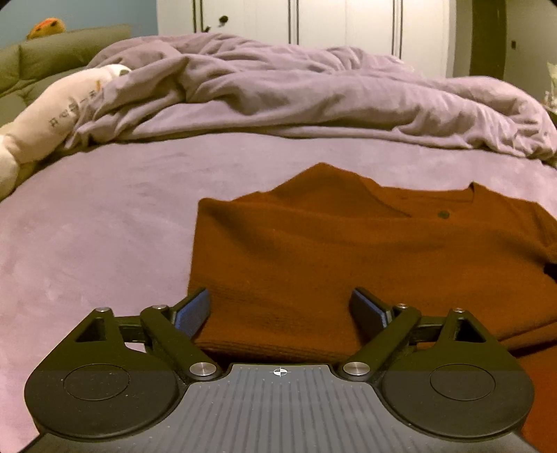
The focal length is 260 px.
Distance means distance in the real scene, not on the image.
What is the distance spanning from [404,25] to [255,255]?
2.190 metres

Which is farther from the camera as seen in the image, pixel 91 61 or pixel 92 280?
pixel 91 61

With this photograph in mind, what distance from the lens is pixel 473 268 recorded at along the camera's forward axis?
6.25 inches

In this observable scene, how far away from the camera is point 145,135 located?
0.482 m

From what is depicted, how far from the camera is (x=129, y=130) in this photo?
0.490 m

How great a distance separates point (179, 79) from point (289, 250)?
52.6 centimetres

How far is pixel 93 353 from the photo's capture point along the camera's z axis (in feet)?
0.182

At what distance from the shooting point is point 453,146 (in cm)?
42.4

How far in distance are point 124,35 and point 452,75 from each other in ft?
7.923

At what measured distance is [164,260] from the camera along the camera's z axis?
207 mm

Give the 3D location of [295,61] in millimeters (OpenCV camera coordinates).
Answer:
(42, -483, 626)

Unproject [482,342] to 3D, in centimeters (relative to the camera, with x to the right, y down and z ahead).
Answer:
(7.1, 3.9, 6.4)

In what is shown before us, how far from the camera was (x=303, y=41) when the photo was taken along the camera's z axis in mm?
1626

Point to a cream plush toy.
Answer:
[45, 122]

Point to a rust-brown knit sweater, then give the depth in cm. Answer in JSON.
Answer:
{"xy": [348, 251], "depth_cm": 17.7}

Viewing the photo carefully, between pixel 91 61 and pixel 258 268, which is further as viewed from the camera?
pixel 91 61

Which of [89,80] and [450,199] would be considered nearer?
[450,199]

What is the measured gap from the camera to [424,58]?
1462 millimetres

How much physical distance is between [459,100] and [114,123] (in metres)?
0.785

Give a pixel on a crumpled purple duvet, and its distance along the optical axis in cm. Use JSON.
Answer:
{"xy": [313, 97], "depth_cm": 43.1}
